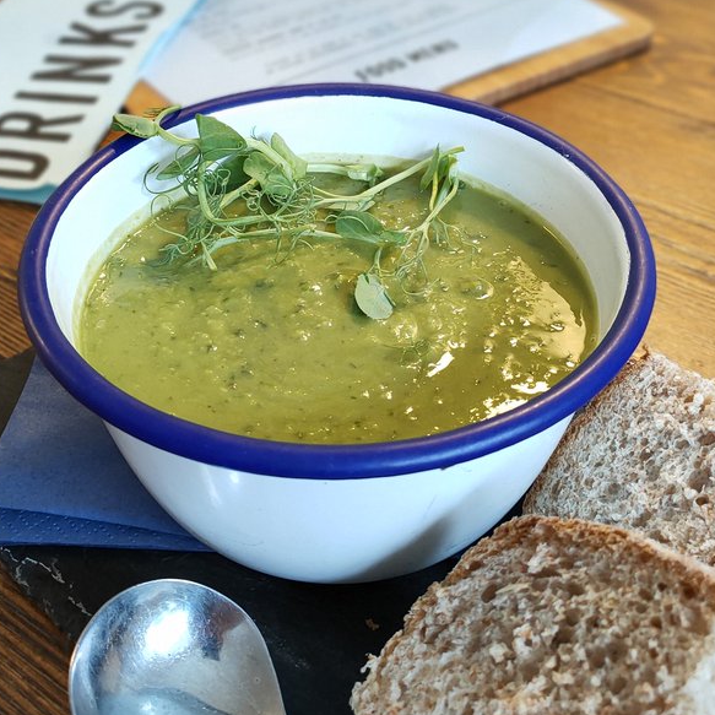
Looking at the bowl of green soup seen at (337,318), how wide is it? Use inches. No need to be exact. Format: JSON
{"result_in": 6}

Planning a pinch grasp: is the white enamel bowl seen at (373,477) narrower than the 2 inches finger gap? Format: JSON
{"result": false}

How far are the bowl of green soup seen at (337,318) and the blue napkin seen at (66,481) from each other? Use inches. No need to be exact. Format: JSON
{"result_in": 3}

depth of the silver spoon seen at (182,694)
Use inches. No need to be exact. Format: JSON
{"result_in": 16}

